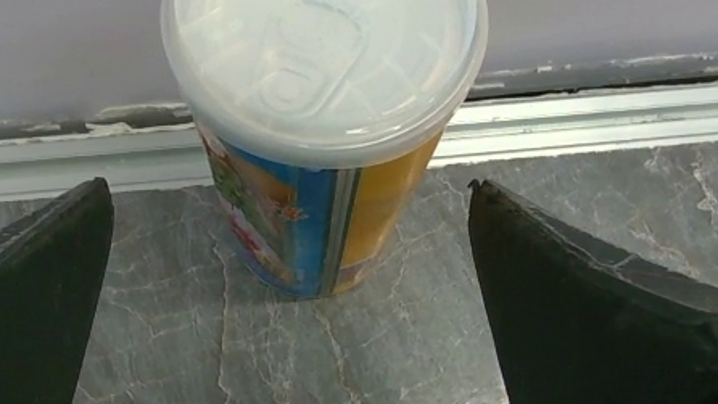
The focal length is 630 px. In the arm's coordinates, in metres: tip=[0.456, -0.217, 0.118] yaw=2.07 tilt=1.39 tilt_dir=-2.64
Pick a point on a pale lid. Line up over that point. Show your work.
Pale lid: pixel (322, 16)
Going straight down, the gripper lands at: (288, 203)
Error right in the picture: about 0.008 m
Error up in the picture: about 0.022 m
Picture right, in the arm's axes = (cos(yaw), sin(yaw)) = (cos(2.07), sin(2.07)) = (-0.479, 0.878)
Picture up, in the arm's axes = (-sin(yaw), cos(yaw)) = (-0.878, -0.479)
Move = error right * picture right + error up * picture up = 0.008 * (-0.479, 0.878) + 0.022 * (-0.878, -0.479) = (-0.023, -0.004) m
Goal = tip + move = (0.456, -0.217) + (-0.023, -0.004) = (0.433, -0.221) m
Distance to move = sqrt((-0.023)^2 + (-0.004)^2) = 0.023 m
Lined up before moving (within 0.02 m)? 0.023 >= 0.02, so no
